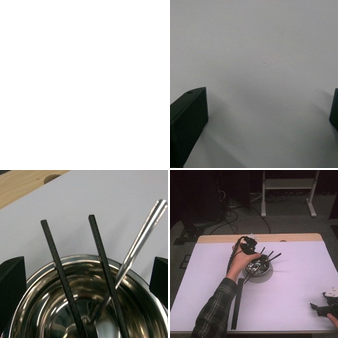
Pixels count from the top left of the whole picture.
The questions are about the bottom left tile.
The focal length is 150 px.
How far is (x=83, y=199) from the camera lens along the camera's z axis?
258 mm

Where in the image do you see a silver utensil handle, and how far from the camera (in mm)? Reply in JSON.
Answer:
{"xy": [140, 240], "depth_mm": 147}

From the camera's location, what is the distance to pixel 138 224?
253 mm

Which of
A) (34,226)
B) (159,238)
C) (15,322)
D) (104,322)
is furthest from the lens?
(159,238)

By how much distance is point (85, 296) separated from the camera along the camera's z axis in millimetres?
166

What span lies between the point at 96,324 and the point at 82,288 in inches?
1.50

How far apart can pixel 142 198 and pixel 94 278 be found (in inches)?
8.01

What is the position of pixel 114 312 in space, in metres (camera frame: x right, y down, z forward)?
(0.032, 0.061, 0.161)

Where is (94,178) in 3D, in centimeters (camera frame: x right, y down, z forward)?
(2.0, -14.4, 28.9)

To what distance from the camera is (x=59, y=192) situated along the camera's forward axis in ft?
0.843

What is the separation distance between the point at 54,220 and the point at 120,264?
0.125m

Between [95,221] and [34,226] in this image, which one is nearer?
[95,221]

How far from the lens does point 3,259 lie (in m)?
0.186

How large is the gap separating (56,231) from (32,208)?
0.192ft

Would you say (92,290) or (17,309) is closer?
(17,309)

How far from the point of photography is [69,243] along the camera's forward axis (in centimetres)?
21.3

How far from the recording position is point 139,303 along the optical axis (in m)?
0.150

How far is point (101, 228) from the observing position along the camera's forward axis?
235 millimetres
